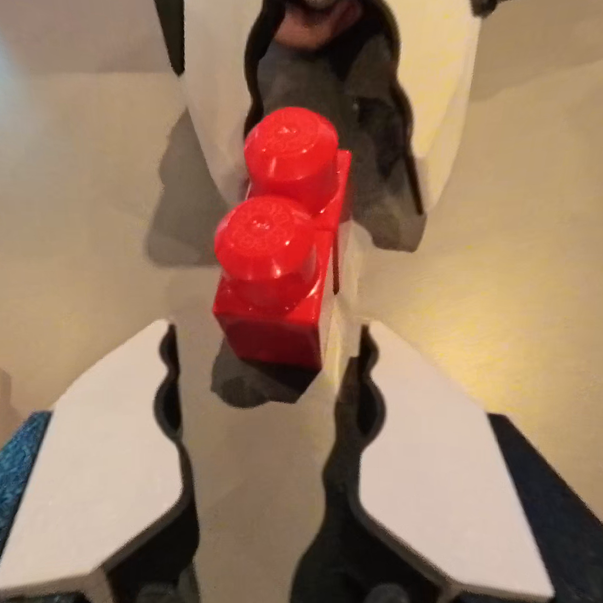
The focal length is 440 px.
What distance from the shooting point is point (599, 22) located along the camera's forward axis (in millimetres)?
226

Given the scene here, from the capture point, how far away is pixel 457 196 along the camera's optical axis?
0.187 meters

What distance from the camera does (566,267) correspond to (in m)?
0.167

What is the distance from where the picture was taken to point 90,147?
0.221 meters

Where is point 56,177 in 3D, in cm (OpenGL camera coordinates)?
(-11.9, 5.7, -21.3)

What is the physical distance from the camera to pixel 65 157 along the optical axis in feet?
0.718

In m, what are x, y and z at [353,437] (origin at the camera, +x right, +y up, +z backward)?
(0.016, -0.046, -0.143)

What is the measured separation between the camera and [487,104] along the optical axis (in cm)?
20.9

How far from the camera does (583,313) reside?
158mm

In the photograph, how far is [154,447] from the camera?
7.8cm

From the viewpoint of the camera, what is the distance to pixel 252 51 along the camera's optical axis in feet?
0.524

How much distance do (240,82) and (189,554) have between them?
143mm

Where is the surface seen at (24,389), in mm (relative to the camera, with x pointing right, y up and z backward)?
(-108, -35, -160)

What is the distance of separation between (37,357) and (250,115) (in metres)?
0.121
